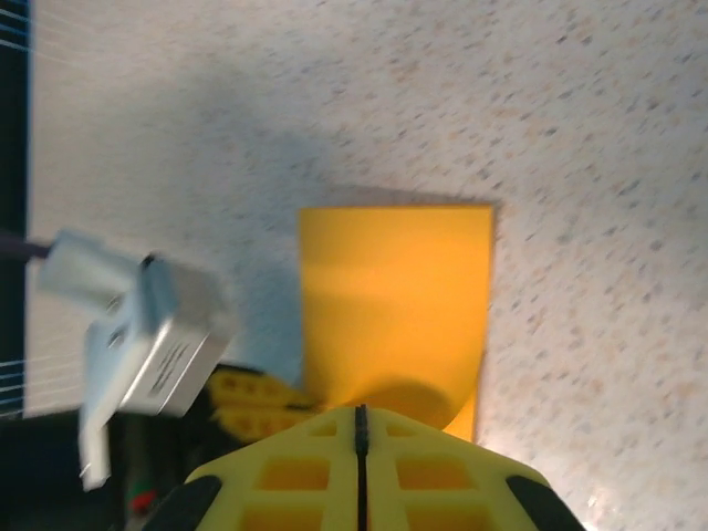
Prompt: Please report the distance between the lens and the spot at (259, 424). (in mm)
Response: Depth: 194 millimeters.

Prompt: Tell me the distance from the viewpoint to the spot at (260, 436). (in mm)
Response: About 188 millimeters.

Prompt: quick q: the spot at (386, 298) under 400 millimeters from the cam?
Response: Yes.

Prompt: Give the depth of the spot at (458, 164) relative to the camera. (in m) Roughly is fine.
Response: Roughly 0.18 meters from the viewpoint.

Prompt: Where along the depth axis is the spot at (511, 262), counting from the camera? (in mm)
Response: That's 166 millimeters.

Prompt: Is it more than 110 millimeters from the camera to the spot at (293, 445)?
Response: No.

